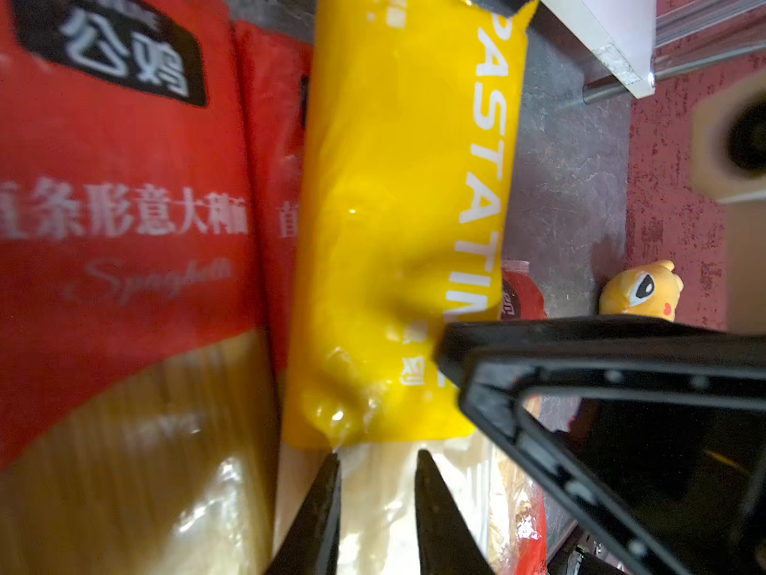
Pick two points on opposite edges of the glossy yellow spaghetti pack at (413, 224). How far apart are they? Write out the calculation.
Actual size ~ 6.8 cm
Endpoints: (300, 213), (502, 233)
Apparent size = sqrt((502 - 300)**2 + (233 - 213)**2) = 203 px
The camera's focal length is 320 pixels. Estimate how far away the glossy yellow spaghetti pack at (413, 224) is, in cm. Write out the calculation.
Distance = focal length * actual size / apparent size = 320 * 6.8 / 203 = 10.7 cm
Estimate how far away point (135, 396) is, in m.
0.080
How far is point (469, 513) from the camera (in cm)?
11.8
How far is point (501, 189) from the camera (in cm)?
11.1
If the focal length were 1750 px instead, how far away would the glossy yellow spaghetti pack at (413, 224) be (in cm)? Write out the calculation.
Distance = focal length * actual size / apparent size = 1750 * 6.8 / 203 = 58.6 cm
